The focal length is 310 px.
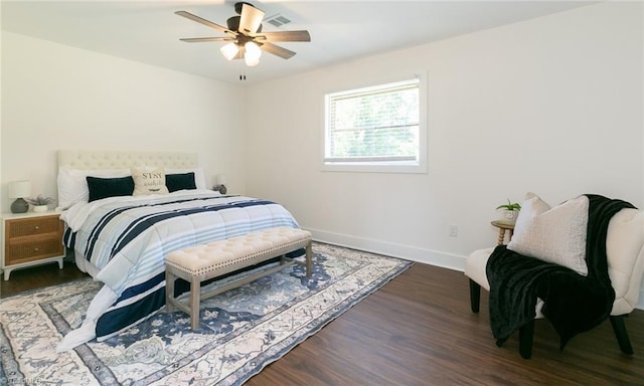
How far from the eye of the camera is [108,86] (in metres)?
3.92

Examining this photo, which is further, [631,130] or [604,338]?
[631,130]

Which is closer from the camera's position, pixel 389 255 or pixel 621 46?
pixel 621 46

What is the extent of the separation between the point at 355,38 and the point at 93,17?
2.53 m

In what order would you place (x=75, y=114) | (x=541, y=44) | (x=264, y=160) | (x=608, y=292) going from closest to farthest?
(x=608, y=292) → (x=541, y=44) → (x=75, y=114) → (x=264, y=160)

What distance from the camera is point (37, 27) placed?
10.2ft

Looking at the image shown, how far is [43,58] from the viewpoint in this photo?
3.42m

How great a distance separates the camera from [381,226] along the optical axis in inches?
156

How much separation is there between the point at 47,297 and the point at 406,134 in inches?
152

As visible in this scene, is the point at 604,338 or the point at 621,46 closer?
the point at 604,338

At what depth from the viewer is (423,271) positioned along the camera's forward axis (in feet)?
10.9

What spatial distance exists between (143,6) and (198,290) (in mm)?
2435

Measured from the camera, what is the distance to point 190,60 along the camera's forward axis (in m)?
4.10

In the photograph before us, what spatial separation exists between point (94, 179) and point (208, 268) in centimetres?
234

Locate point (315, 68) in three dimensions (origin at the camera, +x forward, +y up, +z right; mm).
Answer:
(4422, 1771, -93)

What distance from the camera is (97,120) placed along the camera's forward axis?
3.86 metres

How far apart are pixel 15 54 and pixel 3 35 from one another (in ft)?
0.61

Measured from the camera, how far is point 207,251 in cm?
235

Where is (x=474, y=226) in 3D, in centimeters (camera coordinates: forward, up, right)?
(330, -36, 162)

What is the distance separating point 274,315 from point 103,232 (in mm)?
1690

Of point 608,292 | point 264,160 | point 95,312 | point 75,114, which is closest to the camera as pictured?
point 608,292

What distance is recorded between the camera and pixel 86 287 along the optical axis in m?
2.82

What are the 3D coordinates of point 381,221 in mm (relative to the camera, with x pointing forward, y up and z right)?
(3967, -367, 765)
